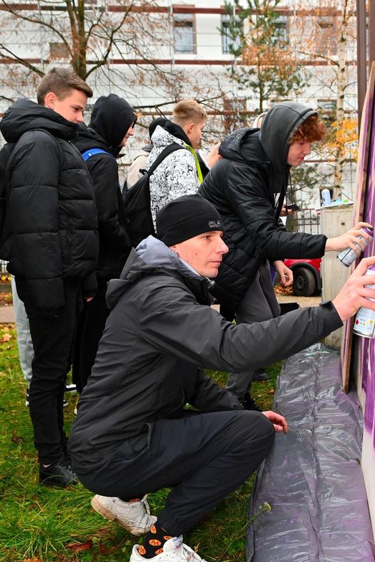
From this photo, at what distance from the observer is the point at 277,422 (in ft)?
9.99

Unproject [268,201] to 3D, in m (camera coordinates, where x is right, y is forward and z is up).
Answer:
(0.46, 3.76, 0.46)

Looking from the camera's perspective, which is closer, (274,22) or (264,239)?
(264,239)

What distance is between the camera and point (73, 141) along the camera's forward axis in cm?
394

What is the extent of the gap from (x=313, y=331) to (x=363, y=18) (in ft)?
11.1

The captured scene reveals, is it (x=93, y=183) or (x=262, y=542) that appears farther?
(x=93, y=183)

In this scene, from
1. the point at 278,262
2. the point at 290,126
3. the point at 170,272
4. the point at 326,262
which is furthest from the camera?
the point at 326,262

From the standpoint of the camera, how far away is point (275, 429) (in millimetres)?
3038

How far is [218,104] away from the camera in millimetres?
18339

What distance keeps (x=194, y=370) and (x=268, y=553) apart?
2.50 ft

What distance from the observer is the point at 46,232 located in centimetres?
308

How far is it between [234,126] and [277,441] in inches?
625

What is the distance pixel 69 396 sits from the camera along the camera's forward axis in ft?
16.0

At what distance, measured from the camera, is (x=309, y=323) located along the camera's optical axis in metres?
2.10

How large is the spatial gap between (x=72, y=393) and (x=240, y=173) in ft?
7.47

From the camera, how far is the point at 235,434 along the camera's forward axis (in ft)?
8.42

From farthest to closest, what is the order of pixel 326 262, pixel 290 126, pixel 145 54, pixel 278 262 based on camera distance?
pixel 145 54, pixel 326 262, pixel 278 262, pixel 290 126

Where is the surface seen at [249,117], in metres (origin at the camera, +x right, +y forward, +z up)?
(1.84, 19.39, 4.84)

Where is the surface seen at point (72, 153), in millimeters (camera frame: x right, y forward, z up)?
(-576, 3287, 635)

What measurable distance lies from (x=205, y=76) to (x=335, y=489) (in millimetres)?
18512

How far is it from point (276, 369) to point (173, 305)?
10.2ft

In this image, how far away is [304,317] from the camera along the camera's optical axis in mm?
2117

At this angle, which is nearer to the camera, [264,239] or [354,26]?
[264,239]
